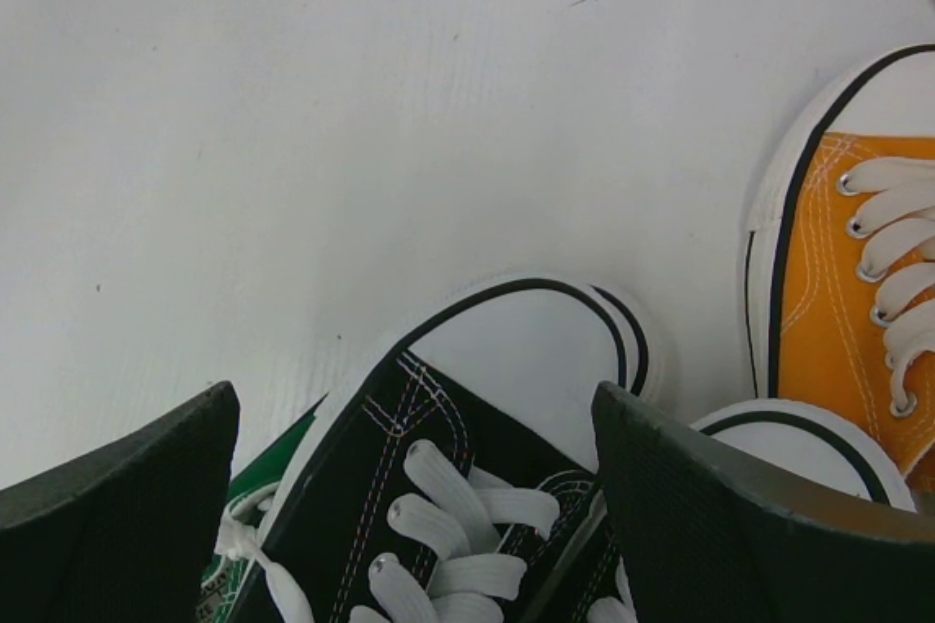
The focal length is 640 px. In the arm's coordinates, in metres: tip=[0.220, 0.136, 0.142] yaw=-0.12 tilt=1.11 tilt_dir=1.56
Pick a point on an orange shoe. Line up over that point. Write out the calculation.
Orange shoe: pixel (844, 256)
Going straight down, the gripper lands at: (441, 409)
Offset right in the picture ≈ 0.136 m
Offset up in the picture ≈ 0.055 m
Picture right, in the arm's axes = (cos(yaw), sin(yaw)) = (cos(-0.12), sin(-0.12)) = (0.993, -0.120)
Picture up, in the arm's axes = (-sin(yaw), cos(yaw)) = (0.120, 0.993)
Move = offset right × picture right + offset up × picture up = 0.136 × (0.993, -0.120) + 0.055 × (0.120, 0.993) = (0.142, 0.038) m
Goal = tip + move = (0.220, 0.136) + (0.142, 0.038) = (0.362, 0.174) m
Distance to move = √(0.142² + 0.038²) = 0.147 m
Lined up before the move (within 0.02 m)? 0.147 ≥ 0.02, so no
